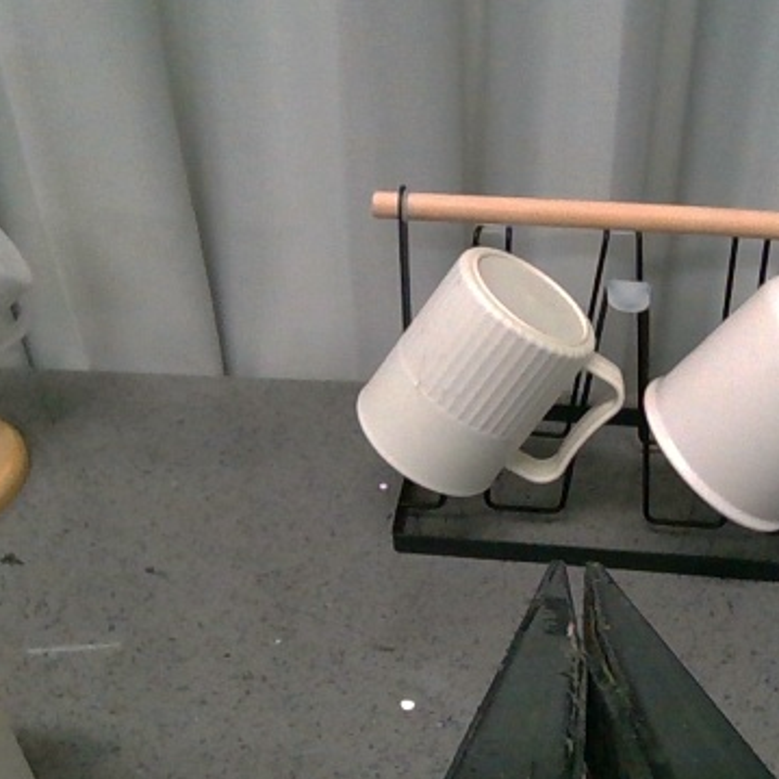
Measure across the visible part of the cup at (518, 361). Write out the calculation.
Physical size ≈ 11.5 cm
Endpoints: (426, 486), (568, 294)
Apparent size = sqrt((568 - 426)^2 + (486 - 294)^2) = 239 px
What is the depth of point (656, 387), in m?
0.42
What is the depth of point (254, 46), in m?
0.49
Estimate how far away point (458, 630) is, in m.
0.43
